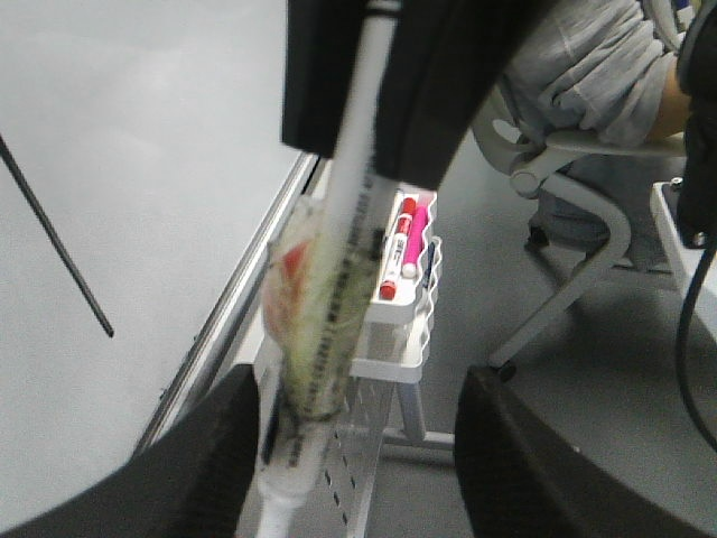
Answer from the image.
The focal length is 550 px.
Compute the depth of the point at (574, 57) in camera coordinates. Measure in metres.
About 0.681 m

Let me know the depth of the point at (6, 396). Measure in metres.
About 0.165 m

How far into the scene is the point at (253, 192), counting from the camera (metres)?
About 0.327 m

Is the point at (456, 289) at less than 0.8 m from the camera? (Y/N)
N

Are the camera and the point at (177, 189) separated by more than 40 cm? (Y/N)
N

